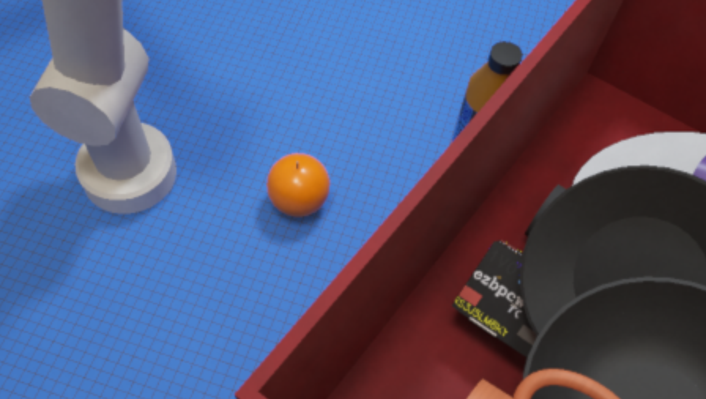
Which of these is closer to the viewer: the surface at (519, 245) or the surface at (90, 71)? Answer: the surface at (90, 71)
Estimate depth: the surface at (618, 119). Answer in centimeters. Answer: 80.4 cm
The surface at (74, 126) — depth (centimeters)? Answer: 59.7 cm
If I'm looking through this camera, how far away is the surface at (531, 95) (centimeters)? Answer: 60.8 cm
Is the separation between the surface at (517, 125) and the camera under 90 cm? Answer: yes
the camera and the surface at (569, 210) more than 100 cm apart? Answer: no
